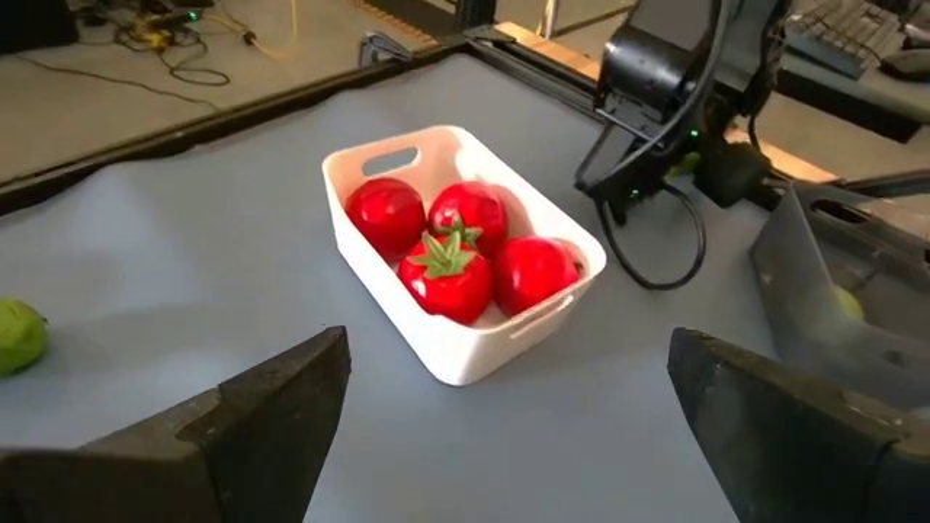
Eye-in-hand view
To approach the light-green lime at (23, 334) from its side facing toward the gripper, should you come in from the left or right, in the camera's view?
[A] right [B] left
A

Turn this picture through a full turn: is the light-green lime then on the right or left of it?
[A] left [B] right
A

